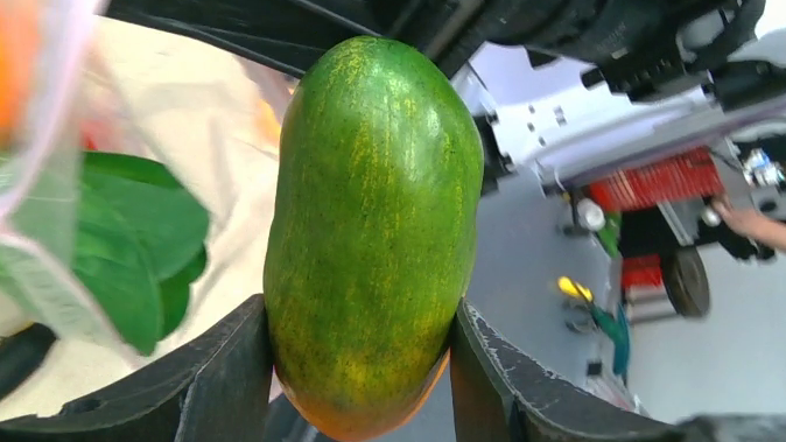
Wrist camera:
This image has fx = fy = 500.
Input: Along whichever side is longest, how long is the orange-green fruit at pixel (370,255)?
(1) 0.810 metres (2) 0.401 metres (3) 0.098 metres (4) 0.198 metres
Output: 3
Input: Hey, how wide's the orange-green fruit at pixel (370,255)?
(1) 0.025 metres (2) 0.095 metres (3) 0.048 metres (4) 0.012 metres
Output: 3
